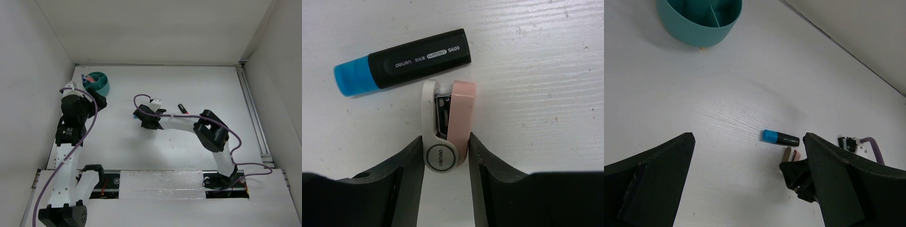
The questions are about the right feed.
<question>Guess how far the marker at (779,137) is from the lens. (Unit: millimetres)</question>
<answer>It's 437 mm away.</answer>
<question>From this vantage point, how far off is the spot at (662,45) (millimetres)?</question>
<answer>Approximately 361 mm.</answer>
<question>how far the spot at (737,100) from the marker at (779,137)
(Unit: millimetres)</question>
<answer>Around 131 mm.</answer>
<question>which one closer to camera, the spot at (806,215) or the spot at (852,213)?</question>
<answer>Going with the spot at (852,213).</answer>
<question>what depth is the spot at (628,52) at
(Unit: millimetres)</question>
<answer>Roughly 331 mm from the viewpoint.</answer>
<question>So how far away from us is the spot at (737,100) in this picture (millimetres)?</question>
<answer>About 419 mm.</answer>
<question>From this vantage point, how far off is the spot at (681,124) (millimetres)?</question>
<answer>354 mm from the camera.</answer>
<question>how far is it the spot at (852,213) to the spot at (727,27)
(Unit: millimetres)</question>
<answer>My estimate is 337 mm.</answer>
